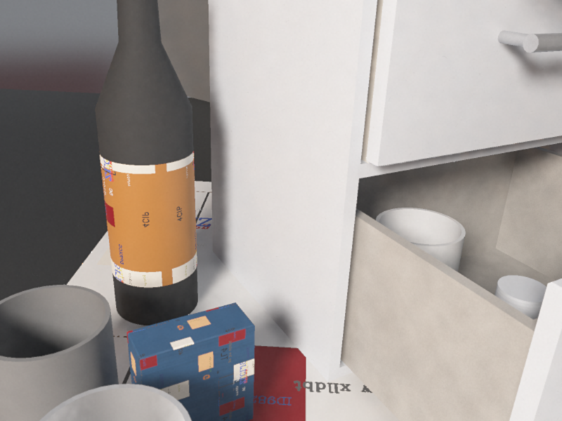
d_depth(point (x=191, y=310), the mug near (x=50, y=332)):
12 centimeters
d_depth(point (x=171, y=306), point (x=194, y=343)):
14 centimeters
d_depth(point (x=295, y=116), the box near (x=199, y=362)):
6 centimeters
estimated depth of point (x=496, y=196):
58 centimeters
camera depth of point (x=124, y=152):
42 centimeters
point (x=539, y=28) depth from viewpoint:
37 centimeters
dist the box near (x=199, y=362) to the mug near (x=50, y=332):
12 centimeters
